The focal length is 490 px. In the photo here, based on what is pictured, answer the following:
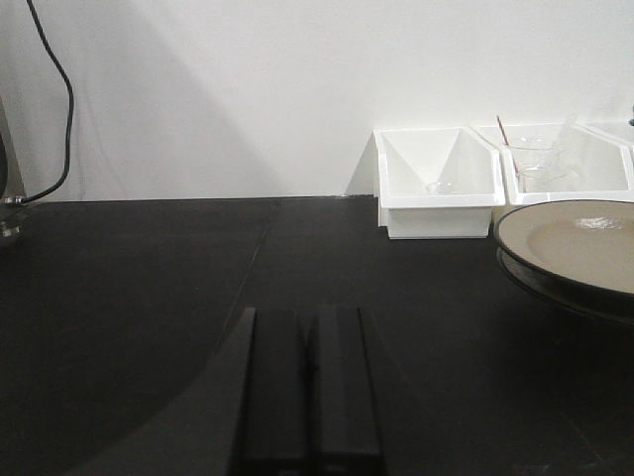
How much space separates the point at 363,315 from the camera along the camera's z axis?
0.360 feet

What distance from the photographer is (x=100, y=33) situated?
2.692 ft

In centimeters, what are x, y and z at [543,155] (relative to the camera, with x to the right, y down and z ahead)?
(38.6, -10.0, 80.1)

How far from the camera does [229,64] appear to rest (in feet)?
2.691

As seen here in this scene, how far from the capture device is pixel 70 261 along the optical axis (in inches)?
26.28

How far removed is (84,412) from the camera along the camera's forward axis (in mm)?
391

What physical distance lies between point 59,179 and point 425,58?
2.093 ft

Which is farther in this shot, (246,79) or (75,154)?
(75,154)

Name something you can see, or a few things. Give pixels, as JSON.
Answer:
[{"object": "cable", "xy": [70, 110]}]

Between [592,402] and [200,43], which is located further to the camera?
[200,43]

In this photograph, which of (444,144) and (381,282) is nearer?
(381,282)

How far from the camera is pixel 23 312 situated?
54.6cm

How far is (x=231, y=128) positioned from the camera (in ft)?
2.813

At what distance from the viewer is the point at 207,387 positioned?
8.6 cm

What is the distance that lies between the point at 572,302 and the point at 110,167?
77.7 centimetres

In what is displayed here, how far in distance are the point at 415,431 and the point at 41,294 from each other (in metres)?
0.610

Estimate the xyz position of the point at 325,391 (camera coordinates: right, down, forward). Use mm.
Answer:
(4, 30, 86)

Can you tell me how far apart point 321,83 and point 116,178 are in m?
0.413
